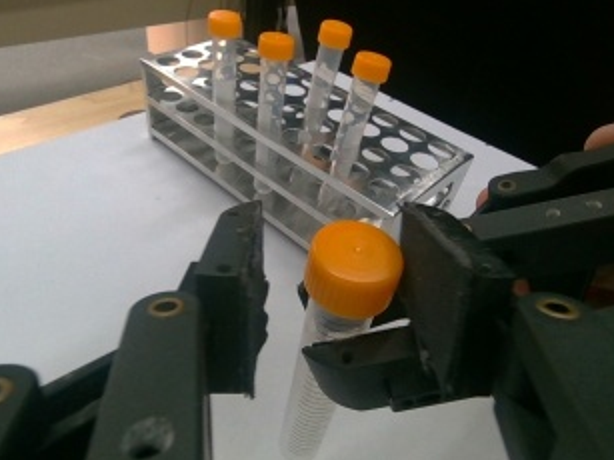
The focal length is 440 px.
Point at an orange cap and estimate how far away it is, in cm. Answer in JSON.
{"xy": [355, 267], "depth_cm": 8.8}
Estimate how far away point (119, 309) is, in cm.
25.7
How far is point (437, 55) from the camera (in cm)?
109.6
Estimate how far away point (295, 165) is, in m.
0.294
